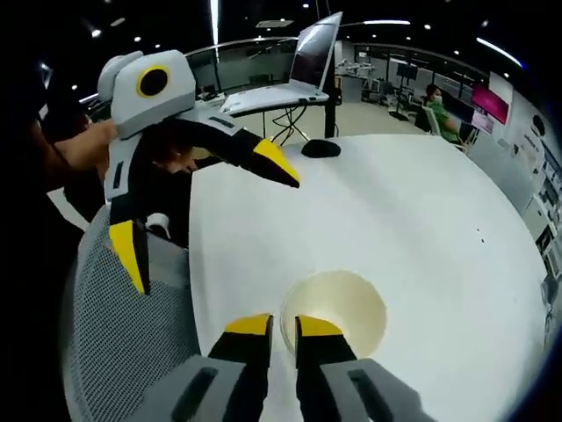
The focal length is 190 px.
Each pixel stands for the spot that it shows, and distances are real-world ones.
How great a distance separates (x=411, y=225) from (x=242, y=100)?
0.520 metres

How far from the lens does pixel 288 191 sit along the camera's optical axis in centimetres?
37.2

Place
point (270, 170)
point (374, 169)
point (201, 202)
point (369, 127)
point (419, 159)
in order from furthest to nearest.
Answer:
point (369, 127) > point (419, 159) > point (374, 169) > point (201, 202) > point (270, 170)

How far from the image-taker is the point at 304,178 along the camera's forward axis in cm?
39.8

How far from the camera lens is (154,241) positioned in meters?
0.236

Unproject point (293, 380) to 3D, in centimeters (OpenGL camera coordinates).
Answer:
(1.5, -17.9, -16.1)

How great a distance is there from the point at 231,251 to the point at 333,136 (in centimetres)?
53.4

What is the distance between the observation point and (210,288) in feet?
0.805

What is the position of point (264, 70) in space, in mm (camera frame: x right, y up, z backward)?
(-479, 4575, -3989)

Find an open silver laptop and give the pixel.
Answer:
[313,54]

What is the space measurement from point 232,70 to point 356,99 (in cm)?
369.9

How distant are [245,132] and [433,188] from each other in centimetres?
48.5

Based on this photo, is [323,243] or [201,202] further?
[201,202]

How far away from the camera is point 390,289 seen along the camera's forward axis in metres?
0.222

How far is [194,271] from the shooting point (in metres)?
0.265

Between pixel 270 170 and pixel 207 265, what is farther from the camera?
pixel 207 265

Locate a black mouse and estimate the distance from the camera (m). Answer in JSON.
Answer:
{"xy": [320, 148], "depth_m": 0.448}

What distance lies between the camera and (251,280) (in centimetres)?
25.2

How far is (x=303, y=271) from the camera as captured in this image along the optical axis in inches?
10.11
